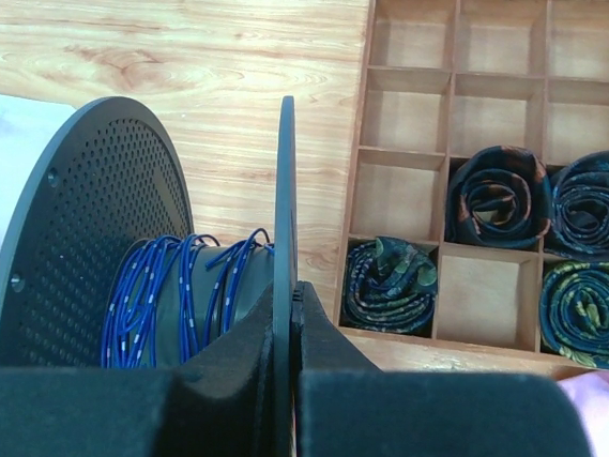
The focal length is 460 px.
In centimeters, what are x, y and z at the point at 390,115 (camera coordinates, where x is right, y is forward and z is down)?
(9.0, 48.4, -11.9)

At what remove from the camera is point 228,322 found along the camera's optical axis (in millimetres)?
151

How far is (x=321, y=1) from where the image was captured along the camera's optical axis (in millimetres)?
529

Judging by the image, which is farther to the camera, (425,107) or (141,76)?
(141,76)

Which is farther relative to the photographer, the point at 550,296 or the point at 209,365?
the point at 550,296

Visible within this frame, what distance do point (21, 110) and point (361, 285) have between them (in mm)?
462

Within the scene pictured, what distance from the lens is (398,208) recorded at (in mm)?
462

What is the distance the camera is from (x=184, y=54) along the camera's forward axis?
0.542 metres

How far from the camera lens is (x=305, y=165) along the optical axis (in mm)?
490

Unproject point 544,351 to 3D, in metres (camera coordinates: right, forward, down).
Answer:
(0.201, 0.380, 0.103)

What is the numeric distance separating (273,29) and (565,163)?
1.134 ft

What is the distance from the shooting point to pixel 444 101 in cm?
47.7

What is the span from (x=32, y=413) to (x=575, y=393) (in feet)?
1.448

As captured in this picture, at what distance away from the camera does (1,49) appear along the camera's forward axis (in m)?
0.584

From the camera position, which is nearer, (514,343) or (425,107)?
(514,343)

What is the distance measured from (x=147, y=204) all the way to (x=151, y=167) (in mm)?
15

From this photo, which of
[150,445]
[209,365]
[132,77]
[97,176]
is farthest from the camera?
[132,77]

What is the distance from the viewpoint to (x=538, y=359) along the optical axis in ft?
1.226

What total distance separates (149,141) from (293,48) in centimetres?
38.4

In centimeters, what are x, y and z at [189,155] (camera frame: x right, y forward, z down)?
(-12.7, 51.3, -8.1)

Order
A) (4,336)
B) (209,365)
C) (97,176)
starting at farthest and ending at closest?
(97,176) > (4,336) > (209,365)

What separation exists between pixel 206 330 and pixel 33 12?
621mm

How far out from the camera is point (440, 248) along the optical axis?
403 mm
